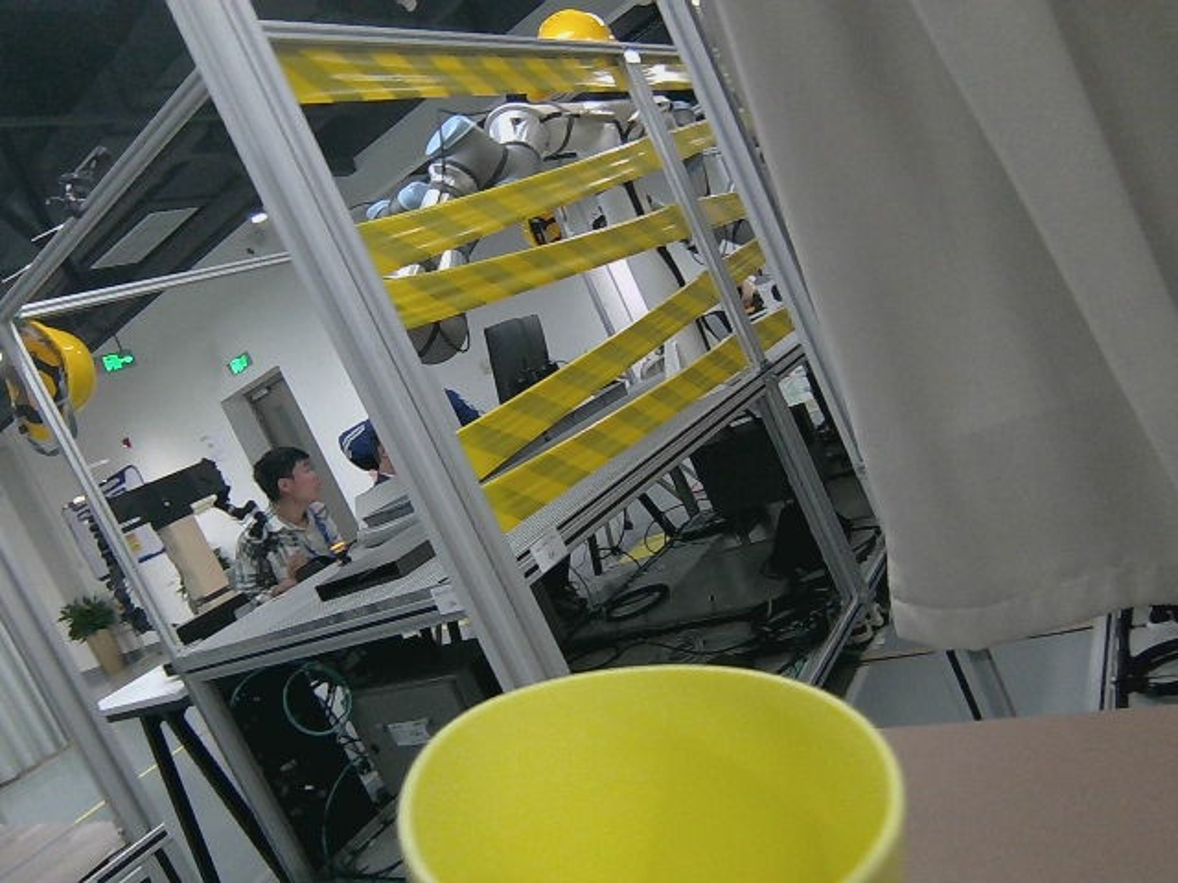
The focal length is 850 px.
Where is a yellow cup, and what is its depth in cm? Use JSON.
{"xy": [685, 773], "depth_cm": 16.6}
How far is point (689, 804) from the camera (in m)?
0.167
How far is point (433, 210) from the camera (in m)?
1.538
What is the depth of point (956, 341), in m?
0.915
